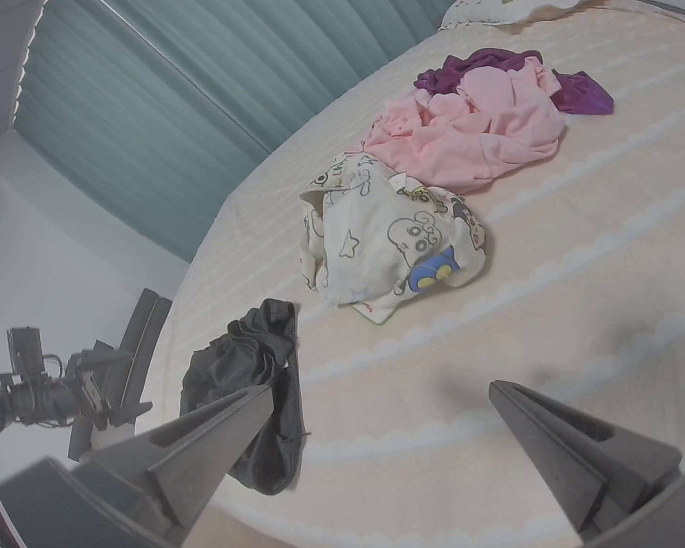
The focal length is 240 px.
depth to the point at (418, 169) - 216 mm
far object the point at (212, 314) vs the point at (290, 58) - the point at (290, 58)
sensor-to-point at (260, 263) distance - 485 mm
